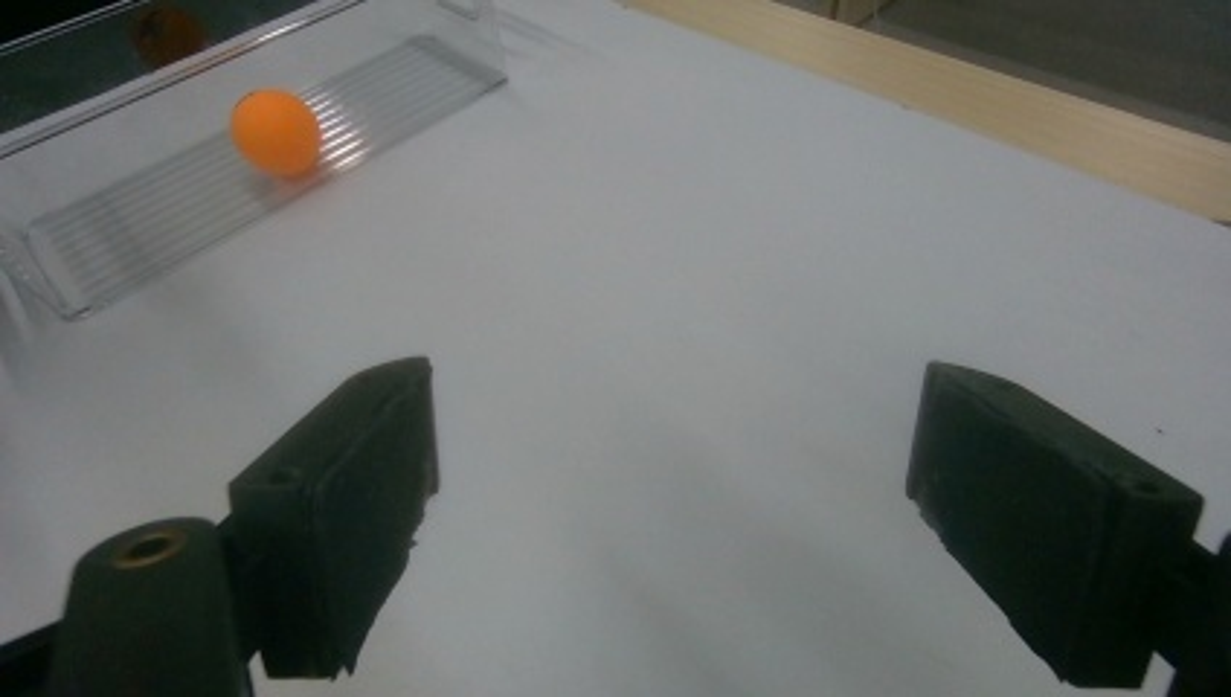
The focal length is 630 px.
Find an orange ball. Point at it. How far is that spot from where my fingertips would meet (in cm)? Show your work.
Where the fingertips would meet: at (664, 385), depth: about 11.2 cm
Orange ball: at (274, 129), depth: about 29.8 cm
Ahead = object depth - fingertip depth = 29.8 - 11.2 = 18.6 cm
Right of the fingertips: about -17.1 cm
Down from the fingertips: about -11.1 cm
Distance = sqrt(ahead^2 + right^2 + down^2) = sqrt(18.6^2 + (-17.1)^2 + (-11.1)^2) = 27.6 cm
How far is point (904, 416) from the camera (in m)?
0.216
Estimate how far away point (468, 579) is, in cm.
19.4
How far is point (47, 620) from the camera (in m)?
0.196
